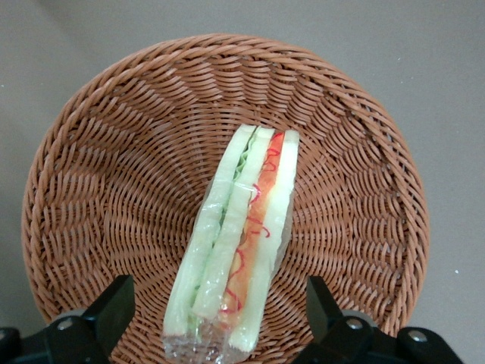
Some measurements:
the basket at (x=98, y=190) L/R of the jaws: left
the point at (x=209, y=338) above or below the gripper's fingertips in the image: below
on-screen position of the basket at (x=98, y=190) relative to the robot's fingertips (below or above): above
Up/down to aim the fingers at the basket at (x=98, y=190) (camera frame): up
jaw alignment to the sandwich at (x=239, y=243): 0.9 cm to the right, 2.1 cm up
